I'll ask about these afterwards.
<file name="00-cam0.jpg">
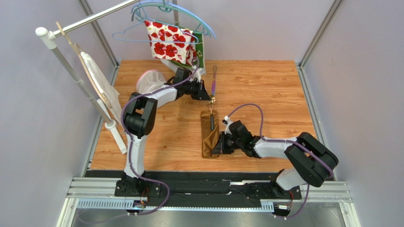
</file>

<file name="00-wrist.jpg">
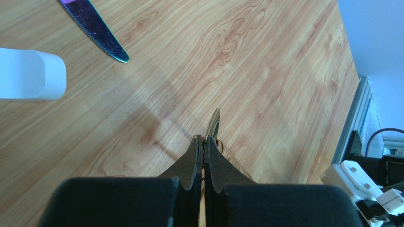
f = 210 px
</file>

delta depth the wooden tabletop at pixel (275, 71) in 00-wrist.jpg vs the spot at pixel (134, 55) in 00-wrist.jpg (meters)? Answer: ~0.138 m
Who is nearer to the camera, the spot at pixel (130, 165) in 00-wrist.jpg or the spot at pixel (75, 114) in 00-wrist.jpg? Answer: the spot at pixel (75, 114) in 00-wrist.jpg
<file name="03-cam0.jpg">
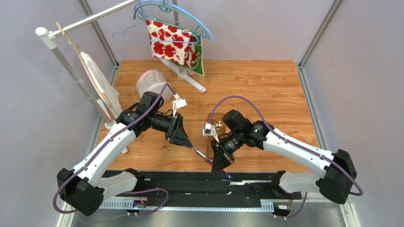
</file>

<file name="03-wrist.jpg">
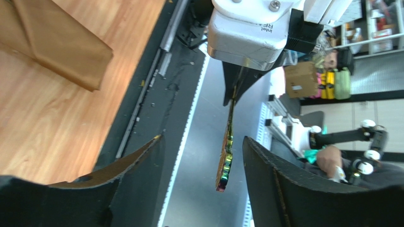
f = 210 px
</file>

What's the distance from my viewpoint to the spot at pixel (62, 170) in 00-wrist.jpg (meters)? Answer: ~0.149 m
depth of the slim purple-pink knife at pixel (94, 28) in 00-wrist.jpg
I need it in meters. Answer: ~0.161 m
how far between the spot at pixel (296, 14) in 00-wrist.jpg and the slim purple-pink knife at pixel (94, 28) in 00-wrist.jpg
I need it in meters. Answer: ~0.343 m
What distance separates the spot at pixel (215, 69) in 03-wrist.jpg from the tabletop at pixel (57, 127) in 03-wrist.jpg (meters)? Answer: ~0.394 m
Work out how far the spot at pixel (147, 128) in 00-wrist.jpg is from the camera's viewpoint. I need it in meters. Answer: ~0.189 m
